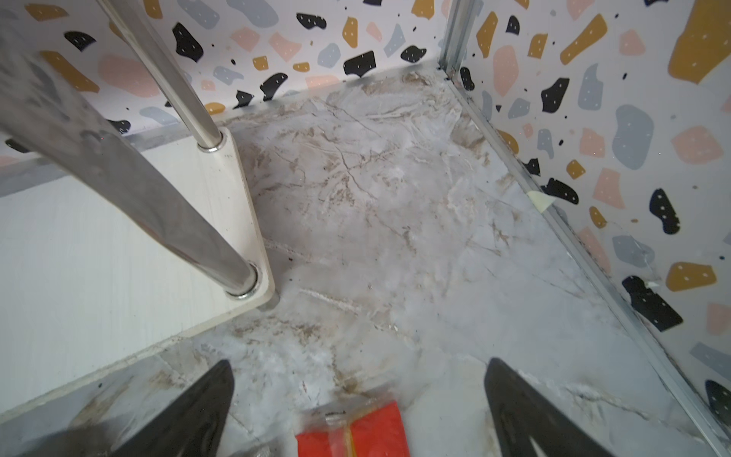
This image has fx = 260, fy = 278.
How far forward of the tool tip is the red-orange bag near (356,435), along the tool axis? 4.8 centimetres or so.
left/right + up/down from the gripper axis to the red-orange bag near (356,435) You'd move 0.4 centimetres left and 13.6 centimetres down.
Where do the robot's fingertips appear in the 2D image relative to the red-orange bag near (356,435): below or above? The robot's fingertips appear above the red-orange bag near (356,435) in the 2D image.
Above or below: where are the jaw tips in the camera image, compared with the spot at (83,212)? In the camera image, the jaw tips are below the spot at (83,212).
